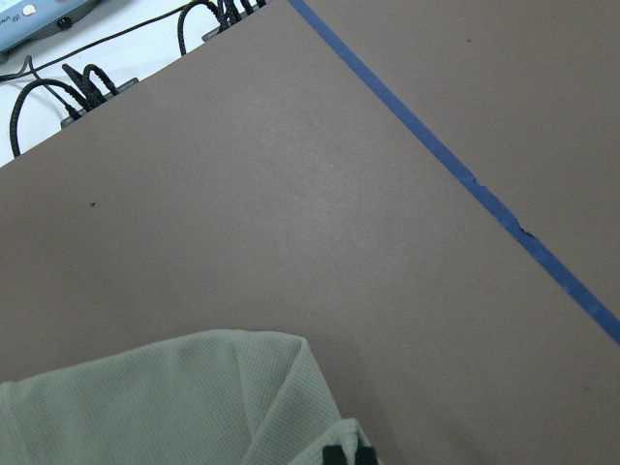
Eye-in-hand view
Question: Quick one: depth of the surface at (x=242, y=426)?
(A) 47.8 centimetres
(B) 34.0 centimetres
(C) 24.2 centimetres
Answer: C

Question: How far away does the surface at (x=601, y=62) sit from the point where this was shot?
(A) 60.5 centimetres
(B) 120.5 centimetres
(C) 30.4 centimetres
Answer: C

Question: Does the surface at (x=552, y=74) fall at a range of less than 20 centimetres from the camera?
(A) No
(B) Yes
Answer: A

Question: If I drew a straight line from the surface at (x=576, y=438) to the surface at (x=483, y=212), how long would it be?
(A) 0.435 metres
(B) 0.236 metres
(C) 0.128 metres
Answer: C

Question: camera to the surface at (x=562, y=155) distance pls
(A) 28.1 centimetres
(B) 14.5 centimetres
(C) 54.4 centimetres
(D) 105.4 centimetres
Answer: A

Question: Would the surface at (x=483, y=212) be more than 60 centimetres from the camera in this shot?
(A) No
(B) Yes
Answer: A

